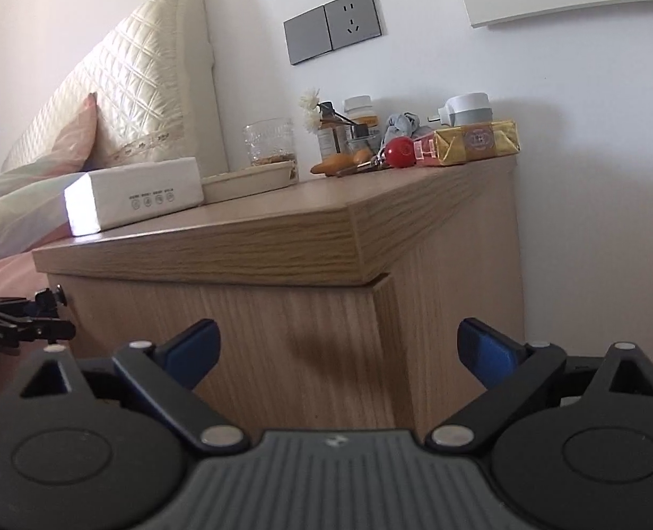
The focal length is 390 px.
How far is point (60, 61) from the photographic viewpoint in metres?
1.09

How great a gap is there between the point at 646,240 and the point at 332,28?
58.4cm

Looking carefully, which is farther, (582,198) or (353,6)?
(353,6)

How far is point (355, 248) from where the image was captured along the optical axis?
116mm

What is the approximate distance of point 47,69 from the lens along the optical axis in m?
1.18

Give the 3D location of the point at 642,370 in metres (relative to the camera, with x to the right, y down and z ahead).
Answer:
(0.072, 0.027, 0.067)

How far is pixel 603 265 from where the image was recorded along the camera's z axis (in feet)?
1.51

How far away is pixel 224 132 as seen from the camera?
747mm

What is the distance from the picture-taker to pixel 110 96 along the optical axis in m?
0.72

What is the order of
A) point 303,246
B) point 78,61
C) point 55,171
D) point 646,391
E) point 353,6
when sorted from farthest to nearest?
point 78,61 > point 55,171 > point 353,6 > point 303,246 > point 646,391

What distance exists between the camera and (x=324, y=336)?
14.4 cm

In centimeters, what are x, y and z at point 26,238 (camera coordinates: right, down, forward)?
(-46.8, -2.8, 48.3)

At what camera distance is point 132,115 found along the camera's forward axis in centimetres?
68.4

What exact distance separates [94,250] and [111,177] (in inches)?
5.70

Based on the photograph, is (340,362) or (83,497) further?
(340,362)

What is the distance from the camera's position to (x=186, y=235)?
0.525 feet

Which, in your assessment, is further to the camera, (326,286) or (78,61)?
(78,61)

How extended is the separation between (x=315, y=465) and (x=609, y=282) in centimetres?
57.4

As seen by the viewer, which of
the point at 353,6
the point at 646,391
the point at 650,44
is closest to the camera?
the point at 646,391

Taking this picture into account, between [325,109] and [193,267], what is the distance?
437 millimetres

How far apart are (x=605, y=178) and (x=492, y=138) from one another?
0.35 metres

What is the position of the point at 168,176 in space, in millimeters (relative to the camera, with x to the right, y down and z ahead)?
(-170, -92, 394)

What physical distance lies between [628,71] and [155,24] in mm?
826
